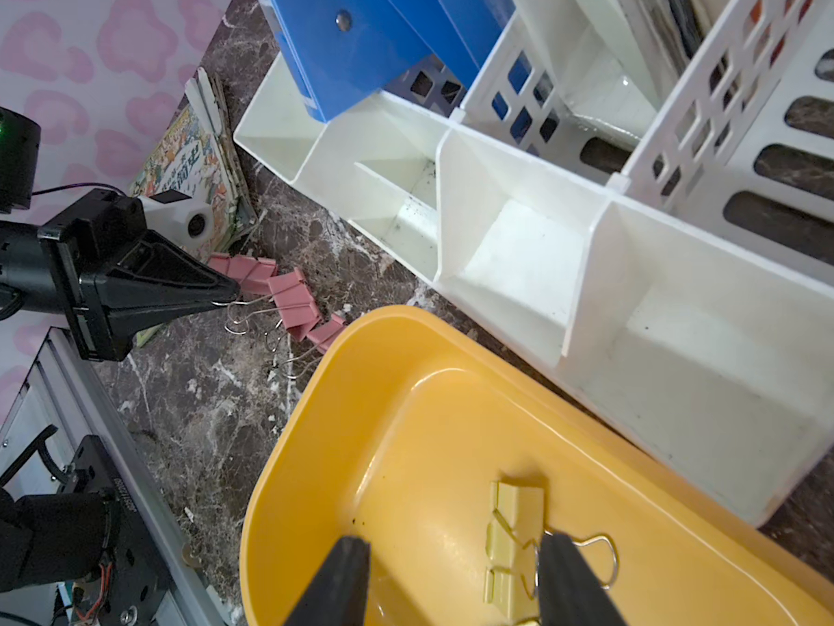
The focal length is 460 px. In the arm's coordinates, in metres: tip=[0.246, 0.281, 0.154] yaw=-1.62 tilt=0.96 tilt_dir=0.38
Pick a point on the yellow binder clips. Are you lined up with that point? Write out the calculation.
Yellow binder clips: pixel (510, 513)
Spot straight below the gripper: (606, 529)
Gap right in the picture ~ -0.041 m
Gap up in the picture ~ 0.005 m
Picture right, in the arm's axes = (cos(yaw), sin(yaw)) = (cos(-1.62), sin(-1.62)) = (-0.049, -0.999)
Picture up, in the arm's axes = (-sin(yaw), cos(yaw)) = (0.999, -0.049)
Move = gap right * picture right + gap up * picture up = -0.041 * (-0.049, -0.999) + 0.005 * (0.999, -0.049) = (0.007, 0.041) m
Target = tip + move = (0.246, 0.281) + (0.007, 0.041) = (0.253, 0.322) m
Distance to move = sqrt(0.007**2 + 0.041**2) = 0.042 m
Lined up (within 0.02 m)? 0.042 >= 0.02, so no
